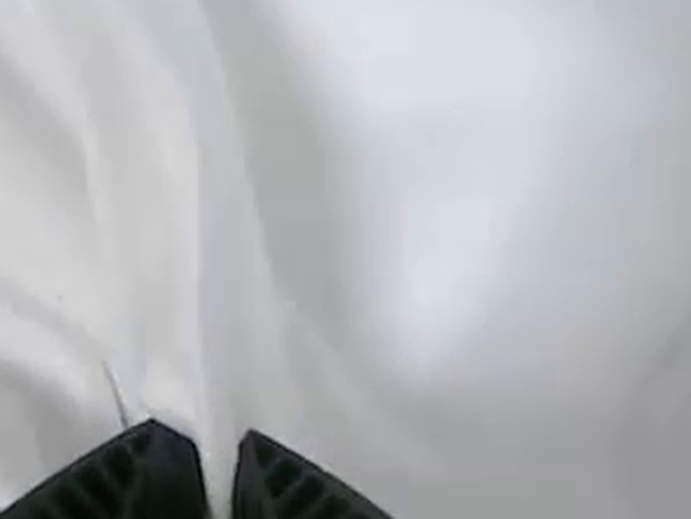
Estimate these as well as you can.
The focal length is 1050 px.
- depth to pixel (389,57): 14 centimetres.
- depth at pixel (466,417): 15 centimetres.
- pixel (389,57) distance from pixel (147,68): 3 centimetres.
- pixel (87,73) depth from viewpoint: 13 centimetres.
- camera depth of pixel (589,245): 15 centimetres.
- real distance pixel (466,417) to pixel (15,373): 6 centimetres.
- pixel (15,373) depth: 14 centimetres.
